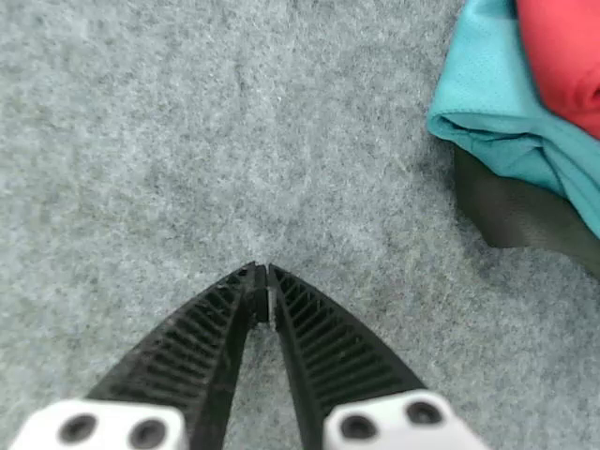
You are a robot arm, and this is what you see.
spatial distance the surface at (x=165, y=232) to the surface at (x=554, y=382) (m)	0.153
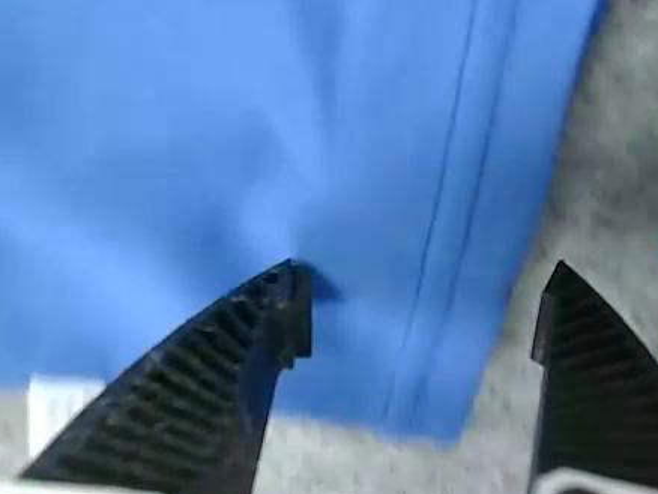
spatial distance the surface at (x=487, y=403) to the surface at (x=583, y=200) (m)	0.056
